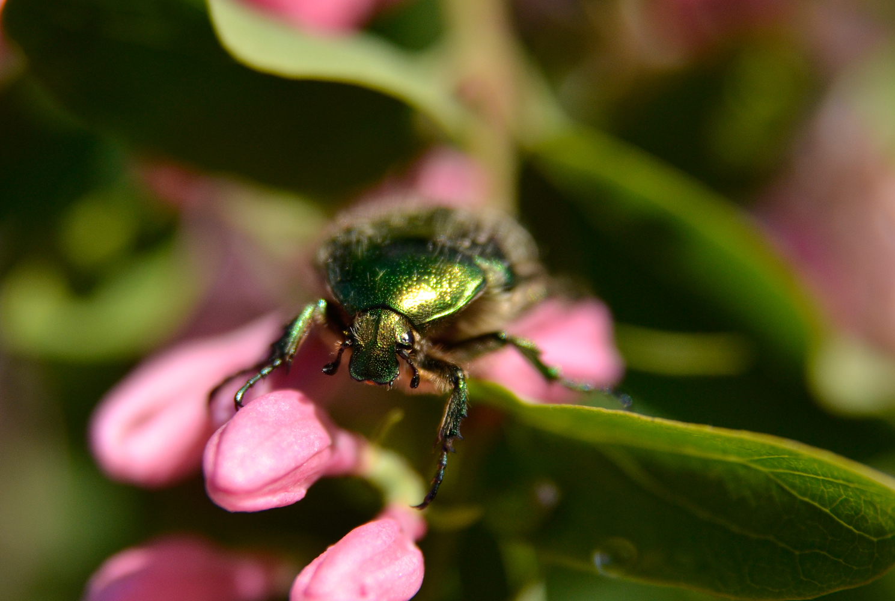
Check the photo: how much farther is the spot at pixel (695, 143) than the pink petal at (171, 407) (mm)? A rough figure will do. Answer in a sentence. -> The front-to-back separation from the pink petal at (171, 407) back to the spot at pixel (695, 143) is 27 mm.
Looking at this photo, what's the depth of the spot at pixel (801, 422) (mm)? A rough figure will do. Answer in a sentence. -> From the lens, the spot at pixel (801, 422) is about 77 mm away.
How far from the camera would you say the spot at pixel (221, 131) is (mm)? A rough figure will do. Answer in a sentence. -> The distance between the lens and the spot at pixel (221, 131) is 72 mm.
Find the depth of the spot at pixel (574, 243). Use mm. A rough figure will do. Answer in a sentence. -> In this image, the depth of the spot at pixel (574, 243) is roughly 82 mm.
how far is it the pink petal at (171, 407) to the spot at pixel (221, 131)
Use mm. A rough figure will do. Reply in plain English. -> Straight-line distance, the pink petal at (171, 407) to the spot at pixel (221, 131): 17 mm.
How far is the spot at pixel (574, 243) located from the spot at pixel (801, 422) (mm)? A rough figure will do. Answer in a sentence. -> The segment joining the spot at pixel (574, 243) and the spot at pixel (801, 422) has a length of 17 mm.
